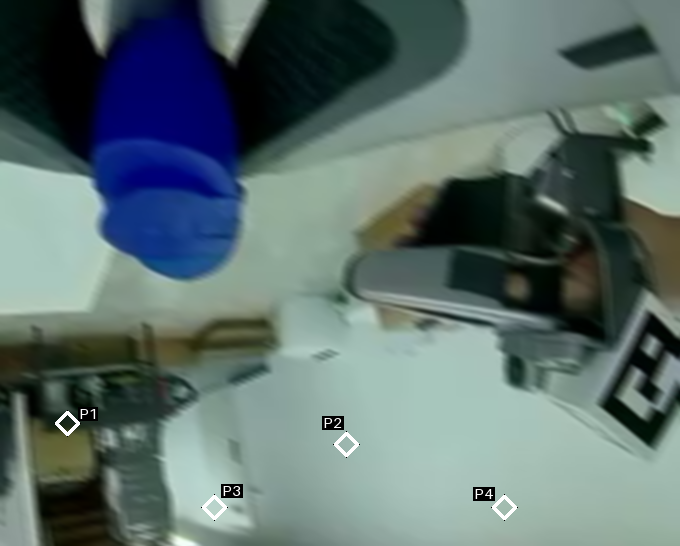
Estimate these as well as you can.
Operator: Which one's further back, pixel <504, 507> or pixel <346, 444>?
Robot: Pixel <346, 444>.
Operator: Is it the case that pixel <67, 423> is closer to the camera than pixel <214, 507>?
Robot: Yes.
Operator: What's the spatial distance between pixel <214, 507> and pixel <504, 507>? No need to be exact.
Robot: 4.2 m.
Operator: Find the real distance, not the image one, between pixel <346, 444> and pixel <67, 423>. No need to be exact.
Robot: 2.5 m.
